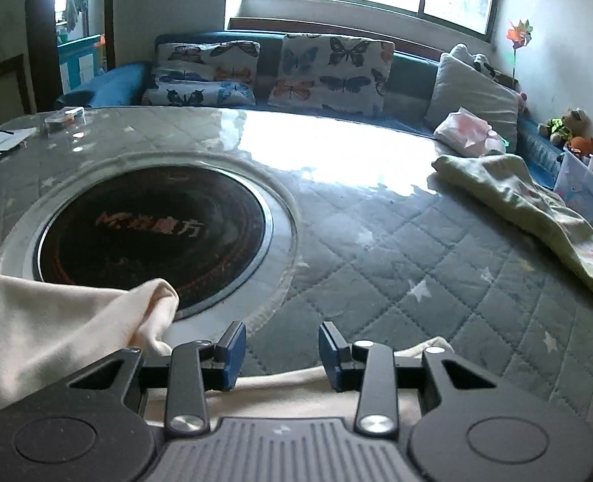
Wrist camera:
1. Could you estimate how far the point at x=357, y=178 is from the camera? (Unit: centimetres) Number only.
38.7
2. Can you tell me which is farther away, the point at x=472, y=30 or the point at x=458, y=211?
point at x=472, y=30
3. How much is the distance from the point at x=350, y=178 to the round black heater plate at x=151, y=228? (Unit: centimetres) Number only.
23.5
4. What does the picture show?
A black two-fingered gripper reaches over a table with a grey quilted, star-patterned cover, a round black plate and some pale cloth, with a blue sofa and cushions behind.
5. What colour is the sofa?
Dark blue
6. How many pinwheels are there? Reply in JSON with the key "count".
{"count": 1}
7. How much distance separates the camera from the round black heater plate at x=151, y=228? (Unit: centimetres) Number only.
28.0
